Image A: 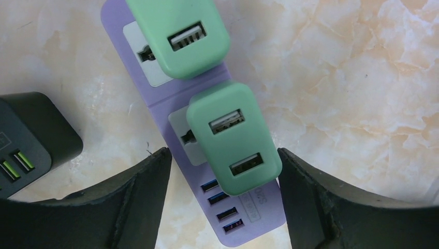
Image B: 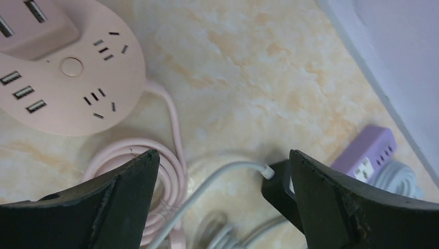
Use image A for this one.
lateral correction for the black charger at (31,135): left
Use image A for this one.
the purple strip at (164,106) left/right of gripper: left
